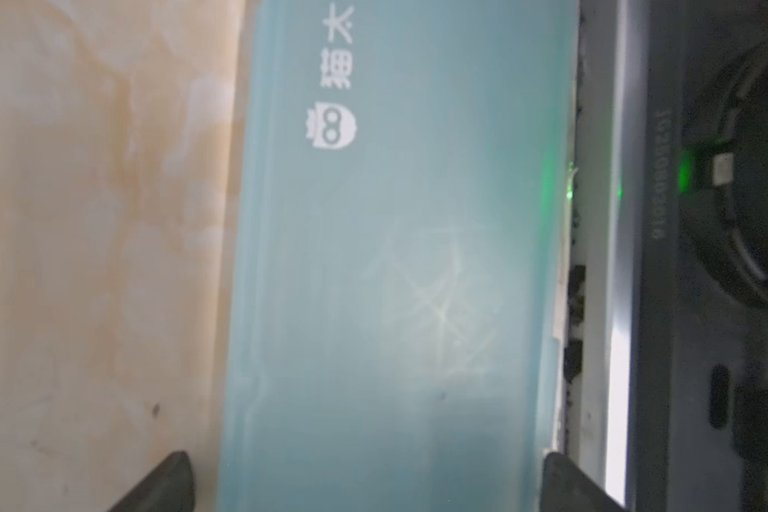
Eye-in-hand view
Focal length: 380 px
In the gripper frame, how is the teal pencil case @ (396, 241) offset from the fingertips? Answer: right 1.1 cm, up 4.6 cm and forward 2.4 cm
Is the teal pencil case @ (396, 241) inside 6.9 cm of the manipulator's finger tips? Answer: yes
